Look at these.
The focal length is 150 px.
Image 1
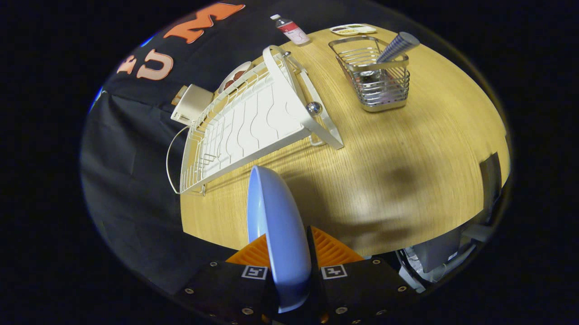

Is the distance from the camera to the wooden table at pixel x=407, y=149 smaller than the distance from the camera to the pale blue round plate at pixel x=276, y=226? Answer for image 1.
No
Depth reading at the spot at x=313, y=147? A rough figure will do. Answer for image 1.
22 cm
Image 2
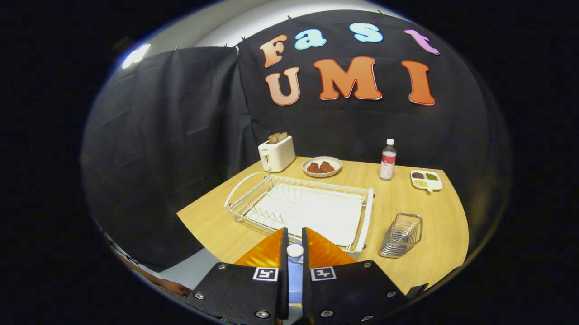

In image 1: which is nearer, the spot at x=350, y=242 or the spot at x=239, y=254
The spot at x=239, y=254
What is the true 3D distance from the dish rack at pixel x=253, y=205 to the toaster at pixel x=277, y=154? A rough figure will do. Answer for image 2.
30 cm
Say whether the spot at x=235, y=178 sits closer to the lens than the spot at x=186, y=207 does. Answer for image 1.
Yes
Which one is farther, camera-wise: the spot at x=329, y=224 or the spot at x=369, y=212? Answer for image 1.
The spot at x=329, y=224
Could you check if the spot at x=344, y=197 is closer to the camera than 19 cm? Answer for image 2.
No
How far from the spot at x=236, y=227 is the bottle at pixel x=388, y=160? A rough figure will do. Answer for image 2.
61 cm
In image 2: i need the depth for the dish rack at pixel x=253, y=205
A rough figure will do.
52 cm
